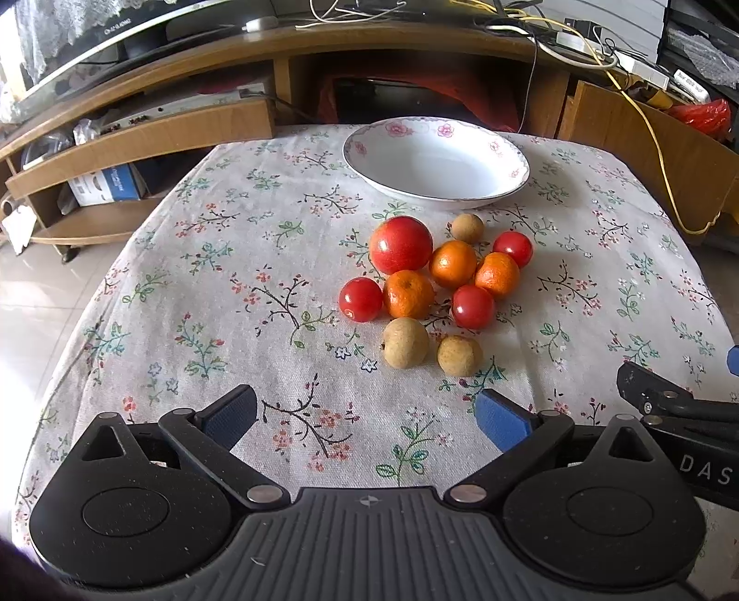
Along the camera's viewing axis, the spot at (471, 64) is 47.4 cm out.
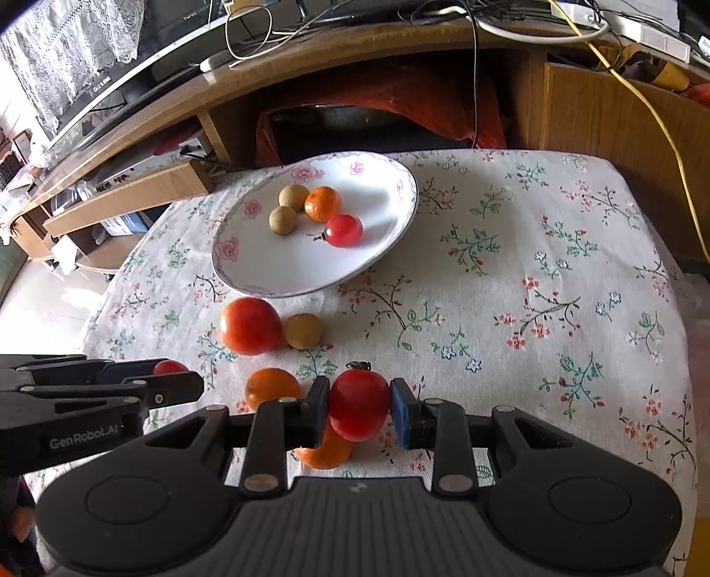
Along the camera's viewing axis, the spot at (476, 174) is 28.9 cm out.
